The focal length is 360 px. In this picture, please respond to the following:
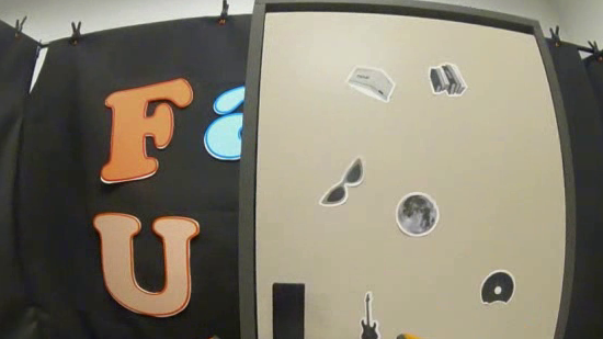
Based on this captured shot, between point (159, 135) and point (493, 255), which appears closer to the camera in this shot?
point (493, 255)

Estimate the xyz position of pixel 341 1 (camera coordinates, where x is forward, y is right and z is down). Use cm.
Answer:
(38.2, 4.6, -22.9)

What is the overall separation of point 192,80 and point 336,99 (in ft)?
2.207

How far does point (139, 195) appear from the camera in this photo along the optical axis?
2.665 ft

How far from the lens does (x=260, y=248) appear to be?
330 mm

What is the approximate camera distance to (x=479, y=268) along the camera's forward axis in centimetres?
31.4

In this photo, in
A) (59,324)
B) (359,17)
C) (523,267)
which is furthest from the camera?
(59,324)

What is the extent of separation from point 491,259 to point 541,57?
0.967ft

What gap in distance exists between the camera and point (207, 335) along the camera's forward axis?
2.372 feet

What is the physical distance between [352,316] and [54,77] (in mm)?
1149

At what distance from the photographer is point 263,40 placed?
37.4cm

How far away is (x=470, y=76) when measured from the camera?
356mm

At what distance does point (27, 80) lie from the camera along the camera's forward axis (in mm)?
873

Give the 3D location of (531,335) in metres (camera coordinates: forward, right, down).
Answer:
(0.294, 0.253, 0.203)

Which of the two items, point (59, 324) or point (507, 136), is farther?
point (59, 324)

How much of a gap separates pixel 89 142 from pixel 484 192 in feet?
3.063

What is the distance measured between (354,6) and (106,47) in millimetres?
917

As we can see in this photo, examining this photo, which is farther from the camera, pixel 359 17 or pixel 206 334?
pixel 206 334

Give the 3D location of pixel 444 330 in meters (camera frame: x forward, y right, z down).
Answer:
(0.303, 0.143, 0.182)

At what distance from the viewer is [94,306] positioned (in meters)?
0.746

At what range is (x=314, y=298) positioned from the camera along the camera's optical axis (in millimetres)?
317

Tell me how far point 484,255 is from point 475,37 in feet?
0.934

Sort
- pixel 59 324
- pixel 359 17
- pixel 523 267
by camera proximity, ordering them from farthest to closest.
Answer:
1. pixel 59 324
2. pixel 359 17
3. pixel 523 267
